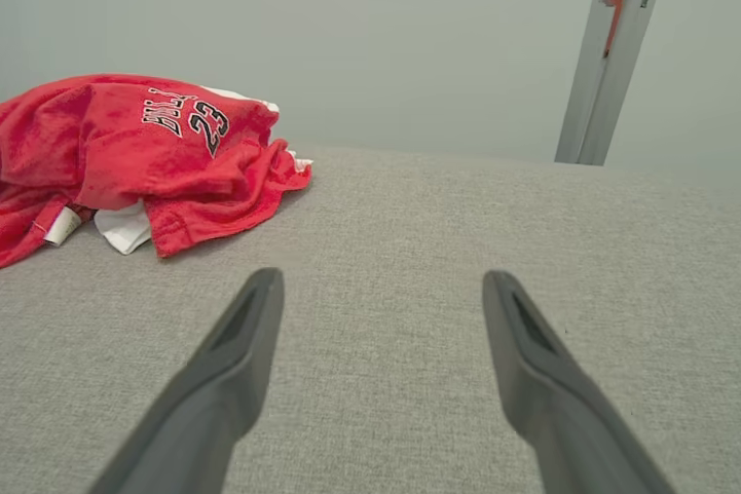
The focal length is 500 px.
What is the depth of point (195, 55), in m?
0.735
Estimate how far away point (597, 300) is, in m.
0.277
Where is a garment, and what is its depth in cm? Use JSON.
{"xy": [112, 156], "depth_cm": 30.6}
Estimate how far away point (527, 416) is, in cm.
8.3
